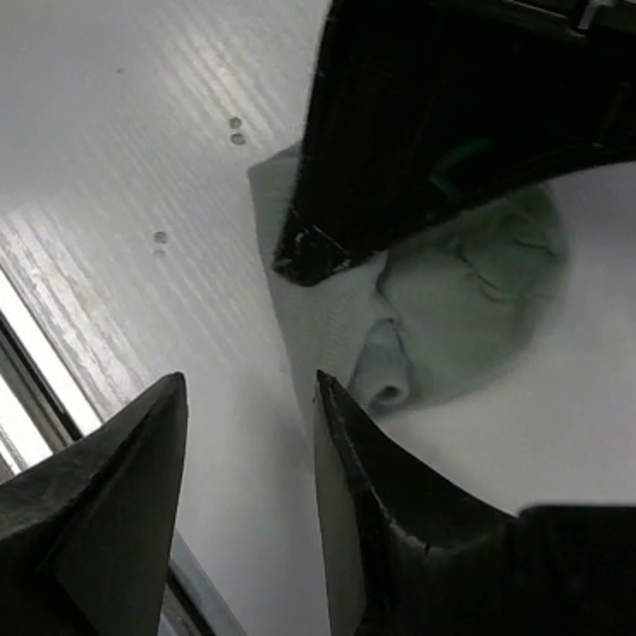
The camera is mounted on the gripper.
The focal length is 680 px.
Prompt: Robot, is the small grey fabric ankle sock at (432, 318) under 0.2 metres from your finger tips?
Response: yes

